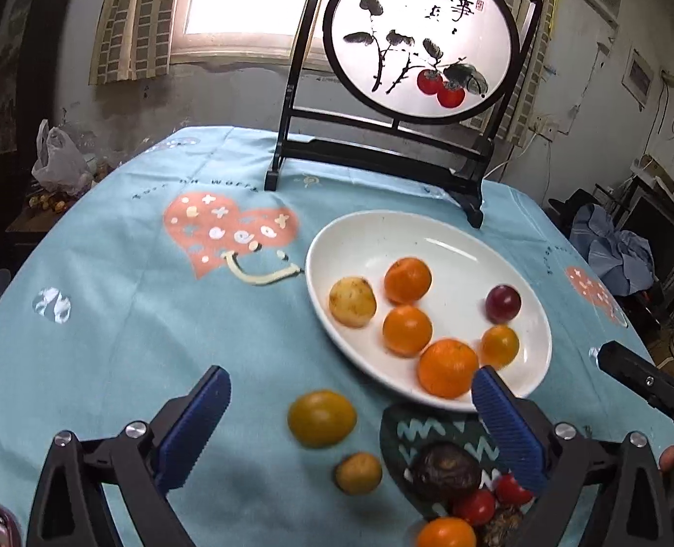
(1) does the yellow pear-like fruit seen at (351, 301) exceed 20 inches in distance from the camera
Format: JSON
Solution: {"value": false}
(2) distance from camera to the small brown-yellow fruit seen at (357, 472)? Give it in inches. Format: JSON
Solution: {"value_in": 5.7}
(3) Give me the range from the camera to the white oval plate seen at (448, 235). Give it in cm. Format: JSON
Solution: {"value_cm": 36.4}
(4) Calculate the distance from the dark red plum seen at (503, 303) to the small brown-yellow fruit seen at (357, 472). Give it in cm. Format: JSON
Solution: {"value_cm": 21.5}
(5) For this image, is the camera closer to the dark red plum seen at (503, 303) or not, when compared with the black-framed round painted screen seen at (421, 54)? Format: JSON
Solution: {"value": true}
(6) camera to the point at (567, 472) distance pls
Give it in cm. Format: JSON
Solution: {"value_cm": 4.3}
